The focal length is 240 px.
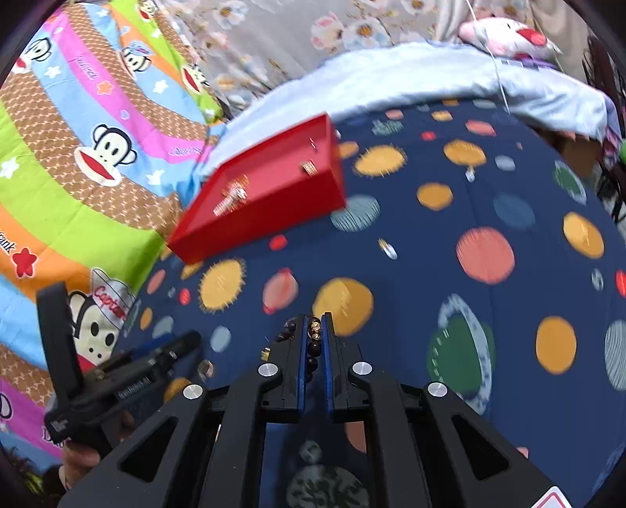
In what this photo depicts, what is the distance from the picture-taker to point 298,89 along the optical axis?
84.4 cm

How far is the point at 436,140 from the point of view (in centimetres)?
26.0

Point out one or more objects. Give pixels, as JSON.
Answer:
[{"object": "dark bead bracelet", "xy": [313, 344]}]

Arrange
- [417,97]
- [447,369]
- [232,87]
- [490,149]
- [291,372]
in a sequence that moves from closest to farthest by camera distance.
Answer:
[291,372], [447,369], [490,149], [417,97], [232,87]

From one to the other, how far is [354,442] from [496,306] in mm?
121

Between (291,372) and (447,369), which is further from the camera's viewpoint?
(447,369)

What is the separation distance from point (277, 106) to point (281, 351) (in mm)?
860

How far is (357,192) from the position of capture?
0.254 m

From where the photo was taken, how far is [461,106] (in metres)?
0.307

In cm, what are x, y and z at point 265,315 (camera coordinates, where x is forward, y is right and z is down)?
(20.4, -4.3, 4.5)

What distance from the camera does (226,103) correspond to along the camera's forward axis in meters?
0.966

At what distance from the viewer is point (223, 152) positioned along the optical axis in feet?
1.825

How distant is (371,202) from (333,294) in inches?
4.16

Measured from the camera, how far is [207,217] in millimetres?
382

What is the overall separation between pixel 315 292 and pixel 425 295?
3.41 inches

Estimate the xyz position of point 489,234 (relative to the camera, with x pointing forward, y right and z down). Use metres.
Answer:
(0.153, 0.137, -0.023)

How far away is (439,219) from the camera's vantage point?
7.25 inches

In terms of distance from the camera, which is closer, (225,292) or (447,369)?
(447,369)
